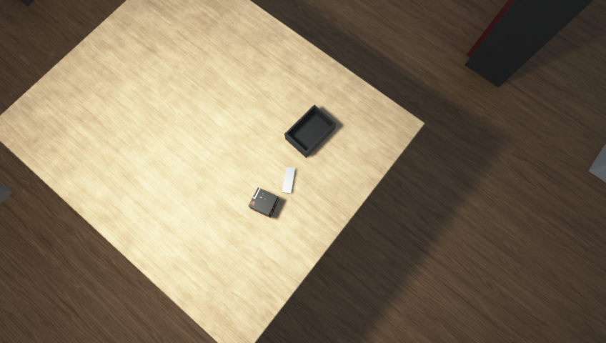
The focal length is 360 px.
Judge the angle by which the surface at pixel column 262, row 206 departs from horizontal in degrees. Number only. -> 0
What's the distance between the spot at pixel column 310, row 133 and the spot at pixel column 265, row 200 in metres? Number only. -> 0.257
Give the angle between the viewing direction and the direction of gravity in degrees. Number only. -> 15
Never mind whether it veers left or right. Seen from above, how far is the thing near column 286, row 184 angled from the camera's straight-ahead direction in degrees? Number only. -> 10
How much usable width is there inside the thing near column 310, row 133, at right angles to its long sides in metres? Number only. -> 0.078
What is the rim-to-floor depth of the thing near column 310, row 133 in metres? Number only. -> 0.042
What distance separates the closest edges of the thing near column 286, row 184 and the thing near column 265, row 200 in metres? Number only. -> 0.023
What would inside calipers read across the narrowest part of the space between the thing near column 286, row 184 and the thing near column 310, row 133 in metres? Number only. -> 0.048
